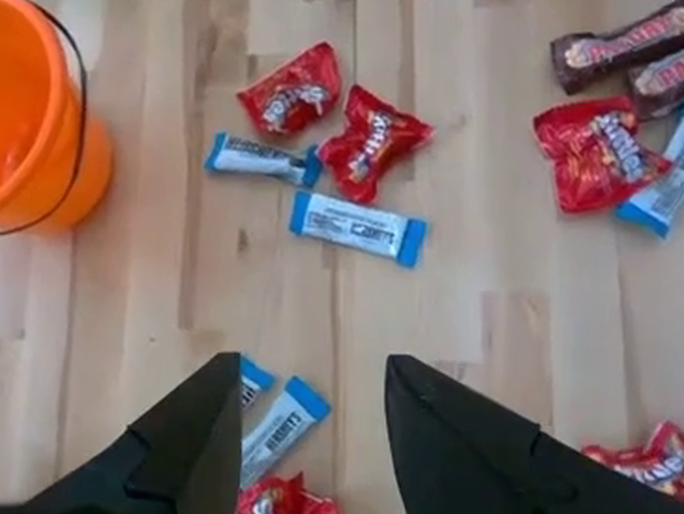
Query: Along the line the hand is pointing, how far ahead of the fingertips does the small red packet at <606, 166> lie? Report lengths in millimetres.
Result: It's 299 millimetres.
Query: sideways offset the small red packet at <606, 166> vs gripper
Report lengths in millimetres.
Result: It comes to 215 millimetres right.
